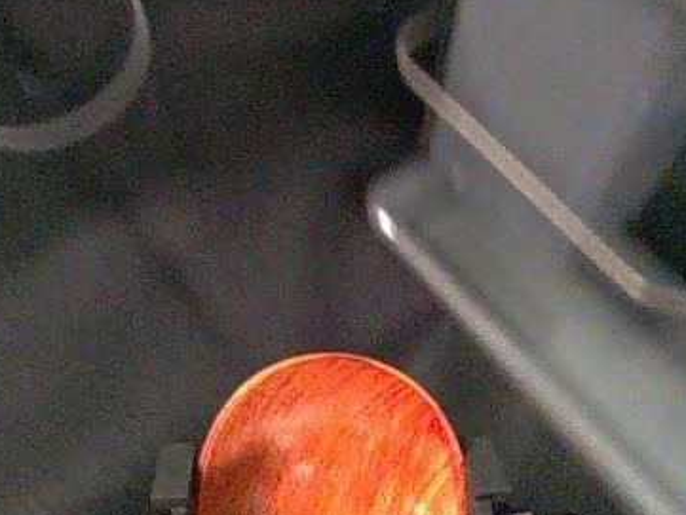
Where along the depth axis is the point at [152, 187], counting from the camera?
[A] 62.7 centimetres [B] 297.8 centimetres [C] 136.7 centimetres [D] 28.8 centimetres
-> D
Checking: how far is the point at [185, 221] from my camera right now?
[A] 42.3 centimetres [B] 28.1 centimetres
-> B
Camera-to-point at [50, 500] range?
[A] 11.0 centimetres [B] 97.3 centimetres [C] 22.7 centimetres [D] 47.0 centimetres
-> C
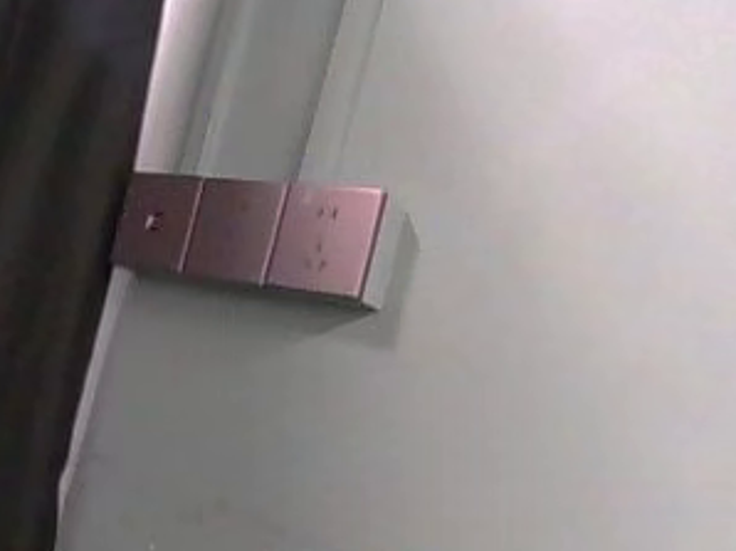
Where along the depth axis is the point at [426, 85], counting from the camera?
[A] 21.1 centimetres [B] 41.1 centimetres [C] 79.9 centimetres
-> C
Checking: how far is the point at [611, 317] from my camera right now?
[A] 20.0 centimetres [B] 37.1 centimetres [C] 68.6 centimetres [D] 10.8 centimetres
-> C
Camera-to-point at [485, 342] range?
[A] 72.1 centimetres [B] 125.5 centimetres [C] 41.4 centimetres [D] 23.8 centimetres
-> A
